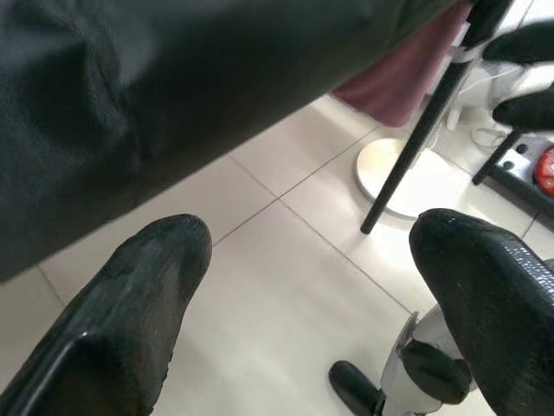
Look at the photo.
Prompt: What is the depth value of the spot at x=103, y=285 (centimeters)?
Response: About 6.3 cm.

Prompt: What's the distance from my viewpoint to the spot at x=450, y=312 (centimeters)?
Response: About 8.3 cm.

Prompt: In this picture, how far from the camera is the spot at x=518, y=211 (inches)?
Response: About 39.5 in.

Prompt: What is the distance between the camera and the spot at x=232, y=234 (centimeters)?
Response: About 84.8 cm.

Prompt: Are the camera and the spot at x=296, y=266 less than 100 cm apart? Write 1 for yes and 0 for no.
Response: 1

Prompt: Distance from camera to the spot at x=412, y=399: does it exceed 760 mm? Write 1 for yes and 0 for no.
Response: 0

